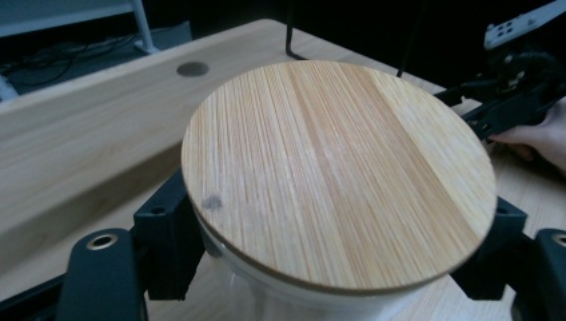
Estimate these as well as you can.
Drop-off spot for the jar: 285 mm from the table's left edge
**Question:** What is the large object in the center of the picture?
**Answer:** It is a container with a wooden lid on top.

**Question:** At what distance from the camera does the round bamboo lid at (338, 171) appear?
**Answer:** approximately 6.9 centimetres

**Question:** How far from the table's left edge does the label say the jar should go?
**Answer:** 285 mm

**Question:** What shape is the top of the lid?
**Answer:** Round

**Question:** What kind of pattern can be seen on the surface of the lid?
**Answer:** It has a streaky wood grain with fine lines running across it.

